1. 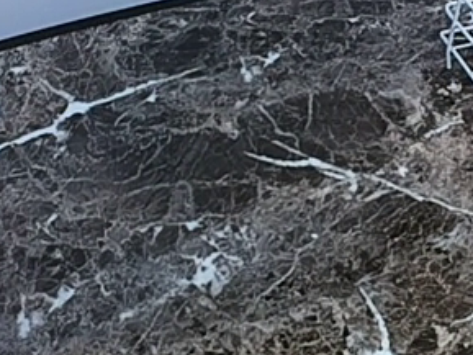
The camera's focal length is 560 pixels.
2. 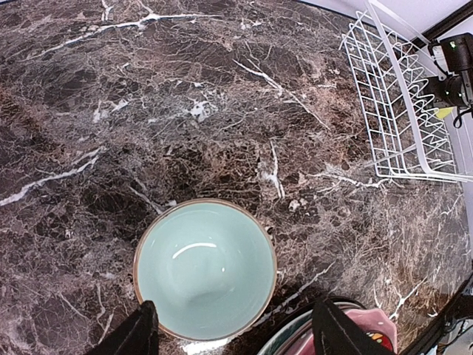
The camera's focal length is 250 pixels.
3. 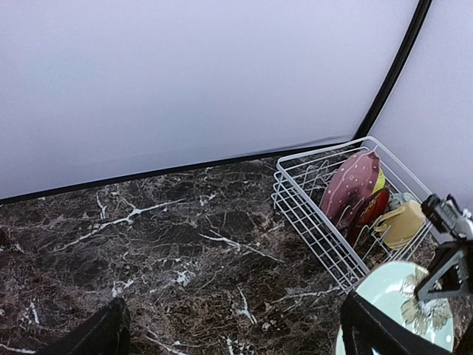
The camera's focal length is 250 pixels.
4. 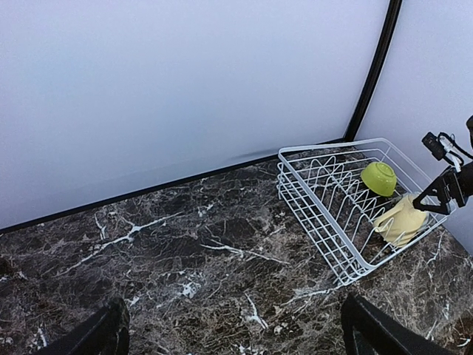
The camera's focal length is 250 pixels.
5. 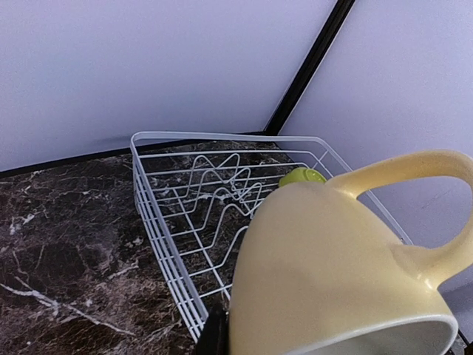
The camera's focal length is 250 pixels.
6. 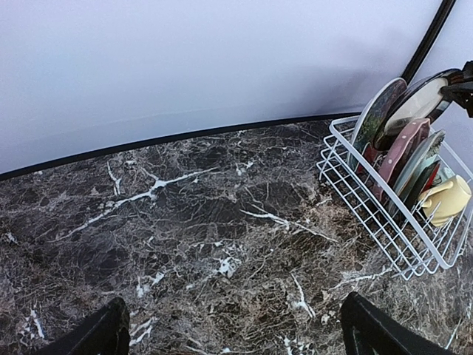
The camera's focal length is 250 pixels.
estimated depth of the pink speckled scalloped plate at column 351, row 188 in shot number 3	473 millimeters
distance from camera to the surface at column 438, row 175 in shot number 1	395 millimeters
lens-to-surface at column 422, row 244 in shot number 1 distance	363 millimeters
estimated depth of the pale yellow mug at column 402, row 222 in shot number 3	455 millimeters
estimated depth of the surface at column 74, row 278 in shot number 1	335 millimeters
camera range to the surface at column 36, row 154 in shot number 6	356 millimeters
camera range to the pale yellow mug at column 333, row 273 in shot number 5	63 millimeters
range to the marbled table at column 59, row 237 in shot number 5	267 millimeters
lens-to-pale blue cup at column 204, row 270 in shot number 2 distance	224 millimeters
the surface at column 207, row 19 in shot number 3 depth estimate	383 millimeters
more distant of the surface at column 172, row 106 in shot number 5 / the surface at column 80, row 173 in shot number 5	the surface at column 172, row 106 in shot number 5
